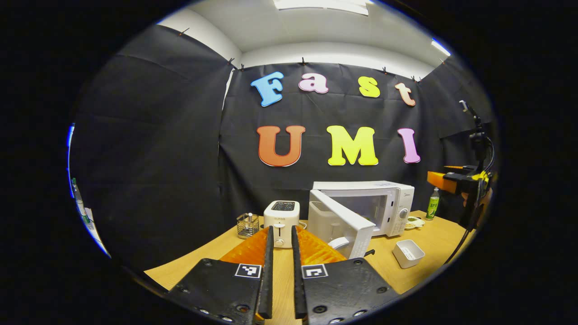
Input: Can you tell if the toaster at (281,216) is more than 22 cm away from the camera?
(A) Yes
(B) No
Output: A
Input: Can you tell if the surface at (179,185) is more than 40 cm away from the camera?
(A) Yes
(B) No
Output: A
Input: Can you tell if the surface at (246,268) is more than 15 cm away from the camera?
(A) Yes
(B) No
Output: B
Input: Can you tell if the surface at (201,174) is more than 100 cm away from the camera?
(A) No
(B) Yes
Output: A
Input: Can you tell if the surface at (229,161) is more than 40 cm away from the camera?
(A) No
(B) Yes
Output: B
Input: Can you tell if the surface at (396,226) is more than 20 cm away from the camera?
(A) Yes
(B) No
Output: A
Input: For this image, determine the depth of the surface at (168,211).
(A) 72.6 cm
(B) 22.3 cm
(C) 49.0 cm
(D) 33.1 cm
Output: C
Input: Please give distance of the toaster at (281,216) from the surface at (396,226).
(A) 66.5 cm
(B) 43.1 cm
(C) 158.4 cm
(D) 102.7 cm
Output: B
